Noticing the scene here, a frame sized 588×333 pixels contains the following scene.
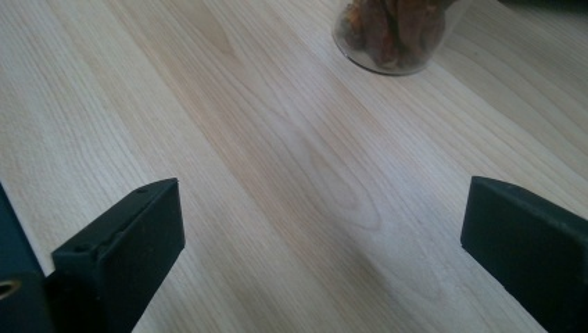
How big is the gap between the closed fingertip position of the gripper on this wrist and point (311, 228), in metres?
0.028

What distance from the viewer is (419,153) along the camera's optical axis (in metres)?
0.149

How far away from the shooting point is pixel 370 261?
0.128m

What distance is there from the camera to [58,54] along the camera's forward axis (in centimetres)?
15.8

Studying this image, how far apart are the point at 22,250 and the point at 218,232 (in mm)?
77

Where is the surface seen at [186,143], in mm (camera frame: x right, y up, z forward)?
(-51, 11, 143)

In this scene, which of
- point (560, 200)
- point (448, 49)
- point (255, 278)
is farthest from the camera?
point (448, 49)

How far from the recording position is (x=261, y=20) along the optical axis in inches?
6.98

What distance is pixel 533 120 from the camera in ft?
0.530

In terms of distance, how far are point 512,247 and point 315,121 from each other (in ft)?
0.330

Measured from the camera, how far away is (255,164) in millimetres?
142

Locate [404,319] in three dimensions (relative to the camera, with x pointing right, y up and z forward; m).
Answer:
(0.044, -0.061, 0.120)

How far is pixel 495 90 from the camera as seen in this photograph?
0.550 ft

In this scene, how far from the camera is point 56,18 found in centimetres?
16.8

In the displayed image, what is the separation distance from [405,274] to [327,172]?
0.180 ft

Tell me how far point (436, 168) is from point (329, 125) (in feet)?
0.184

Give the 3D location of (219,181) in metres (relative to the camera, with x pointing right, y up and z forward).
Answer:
(-0.033, -0.007, 0.137)

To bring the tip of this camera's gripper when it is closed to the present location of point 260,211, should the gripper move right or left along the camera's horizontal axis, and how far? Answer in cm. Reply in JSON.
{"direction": "left", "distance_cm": 2.4}

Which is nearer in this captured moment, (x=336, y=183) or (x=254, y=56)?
(x=336, y=183)

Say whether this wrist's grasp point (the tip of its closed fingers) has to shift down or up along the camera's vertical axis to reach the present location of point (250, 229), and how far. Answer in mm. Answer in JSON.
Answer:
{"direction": "down", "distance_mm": 21}

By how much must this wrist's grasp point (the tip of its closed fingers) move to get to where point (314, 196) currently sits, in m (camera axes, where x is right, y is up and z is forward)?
(0.001, -0.007, 0.025)

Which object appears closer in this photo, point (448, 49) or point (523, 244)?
point (523, 244)

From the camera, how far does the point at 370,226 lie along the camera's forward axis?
0.134 meters

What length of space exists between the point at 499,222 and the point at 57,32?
219mm

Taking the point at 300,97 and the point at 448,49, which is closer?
the point at 300,97

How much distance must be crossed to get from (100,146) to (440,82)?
178 millimetres

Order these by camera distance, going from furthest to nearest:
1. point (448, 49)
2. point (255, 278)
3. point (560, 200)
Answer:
point (448, 49)
point (560, 200)
point (255, 278)
